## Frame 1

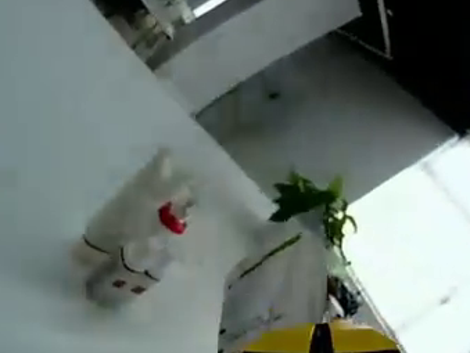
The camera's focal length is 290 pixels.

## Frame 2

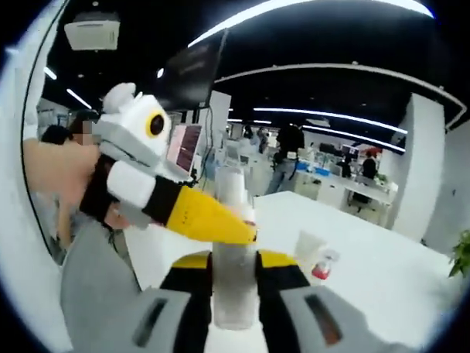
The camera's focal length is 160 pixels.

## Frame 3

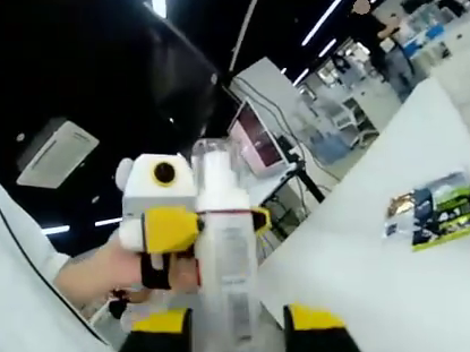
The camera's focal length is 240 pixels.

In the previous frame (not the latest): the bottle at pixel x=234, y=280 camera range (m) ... 0.09
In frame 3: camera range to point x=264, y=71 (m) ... 4.79
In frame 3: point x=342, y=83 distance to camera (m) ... 2.93
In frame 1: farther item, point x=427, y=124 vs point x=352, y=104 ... point x=352, y=104
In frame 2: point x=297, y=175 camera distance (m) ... 2.64
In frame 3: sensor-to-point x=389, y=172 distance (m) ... 0.47
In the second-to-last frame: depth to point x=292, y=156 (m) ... 2.32
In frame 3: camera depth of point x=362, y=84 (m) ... 2.59
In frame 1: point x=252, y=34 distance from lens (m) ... 2.58
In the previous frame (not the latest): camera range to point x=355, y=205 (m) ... 2.48
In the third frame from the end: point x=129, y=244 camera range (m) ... 0.29
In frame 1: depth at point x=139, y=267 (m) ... 0.29
